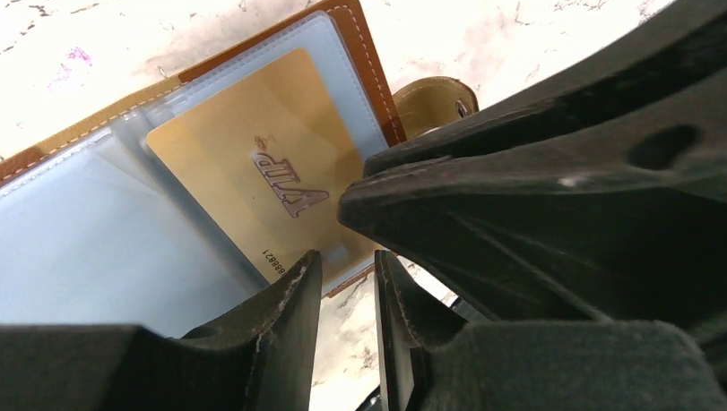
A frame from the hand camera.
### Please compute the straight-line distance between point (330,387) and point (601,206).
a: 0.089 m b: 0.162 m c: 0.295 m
b: 0.162 m

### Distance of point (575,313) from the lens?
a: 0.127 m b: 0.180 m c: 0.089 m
c: 0.089 m

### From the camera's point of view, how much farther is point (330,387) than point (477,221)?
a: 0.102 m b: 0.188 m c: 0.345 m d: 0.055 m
a: 0.102 m

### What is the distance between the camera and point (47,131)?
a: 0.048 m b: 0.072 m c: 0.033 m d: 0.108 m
d: 0.108 m

